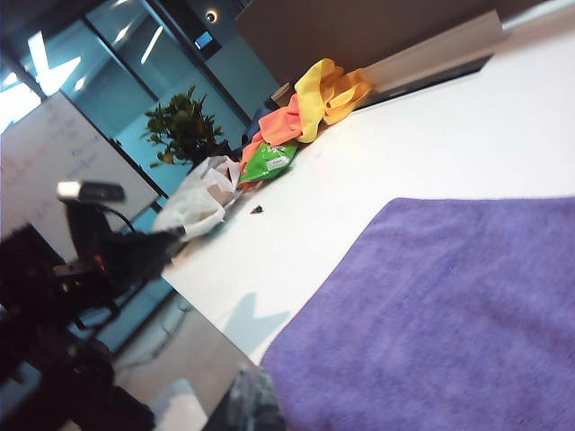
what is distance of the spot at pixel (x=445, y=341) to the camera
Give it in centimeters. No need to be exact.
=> 32 cm.
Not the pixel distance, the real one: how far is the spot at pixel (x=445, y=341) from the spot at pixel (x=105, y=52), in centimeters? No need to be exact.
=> 465 cm.
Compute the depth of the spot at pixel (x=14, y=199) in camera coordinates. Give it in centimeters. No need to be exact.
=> 262 cm.
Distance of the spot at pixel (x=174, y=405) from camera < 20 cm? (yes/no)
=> No.
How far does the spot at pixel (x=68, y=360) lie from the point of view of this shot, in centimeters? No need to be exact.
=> 46 cm.
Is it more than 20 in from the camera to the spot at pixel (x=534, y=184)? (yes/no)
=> No.
